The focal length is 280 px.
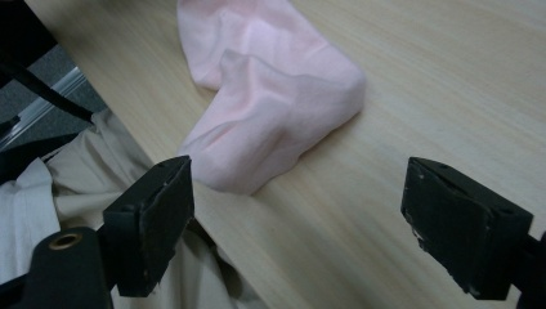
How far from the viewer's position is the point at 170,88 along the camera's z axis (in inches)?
7.18

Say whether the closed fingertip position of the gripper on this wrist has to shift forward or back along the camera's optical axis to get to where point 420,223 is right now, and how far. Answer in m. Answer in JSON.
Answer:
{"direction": "back", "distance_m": 0.027}

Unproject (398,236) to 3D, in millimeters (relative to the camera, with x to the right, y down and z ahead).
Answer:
(55, 36, 123)

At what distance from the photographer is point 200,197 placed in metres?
0.150

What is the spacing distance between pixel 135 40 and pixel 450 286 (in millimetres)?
241

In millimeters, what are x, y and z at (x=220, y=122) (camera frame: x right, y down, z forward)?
(-25, -15, 134)

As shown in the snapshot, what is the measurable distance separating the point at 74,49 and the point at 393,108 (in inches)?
9.39

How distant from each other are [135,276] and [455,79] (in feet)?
0.532

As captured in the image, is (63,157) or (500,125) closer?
(500,125)

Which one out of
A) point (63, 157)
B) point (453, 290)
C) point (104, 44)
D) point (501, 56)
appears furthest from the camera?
point (63, 157)

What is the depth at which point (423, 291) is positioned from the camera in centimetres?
11.3

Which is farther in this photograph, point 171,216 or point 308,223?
point 308,223

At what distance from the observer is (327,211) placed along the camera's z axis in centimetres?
13.3

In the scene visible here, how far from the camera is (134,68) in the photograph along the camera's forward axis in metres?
0.196

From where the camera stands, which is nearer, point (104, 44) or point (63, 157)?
point (104, 44)

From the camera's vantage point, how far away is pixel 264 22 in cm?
17.0

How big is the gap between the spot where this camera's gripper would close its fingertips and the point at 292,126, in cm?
2.5

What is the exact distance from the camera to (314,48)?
15.5 cm

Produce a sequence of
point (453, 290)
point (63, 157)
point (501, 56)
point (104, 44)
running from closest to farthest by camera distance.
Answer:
point (453, 290) < point (501, 56) < point (104, 44) < point (63, 157)

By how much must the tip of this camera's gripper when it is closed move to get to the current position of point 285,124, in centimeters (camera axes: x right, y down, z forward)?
(-0.3, -2.0, 1.5)

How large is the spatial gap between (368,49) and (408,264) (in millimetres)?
115

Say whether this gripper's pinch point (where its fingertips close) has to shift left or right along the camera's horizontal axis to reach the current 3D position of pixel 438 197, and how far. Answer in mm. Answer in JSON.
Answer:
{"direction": "right", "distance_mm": 37}

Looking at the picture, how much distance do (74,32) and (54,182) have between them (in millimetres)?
127

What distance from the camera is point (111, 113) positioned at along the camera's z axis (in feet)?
0.823

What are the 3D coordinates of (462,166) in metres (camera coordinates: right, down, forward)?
(0.087, 0.006, 0.127)

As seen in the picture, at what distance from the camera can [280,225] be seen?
13.5cm

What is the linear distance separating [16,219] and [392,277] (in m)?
0.255
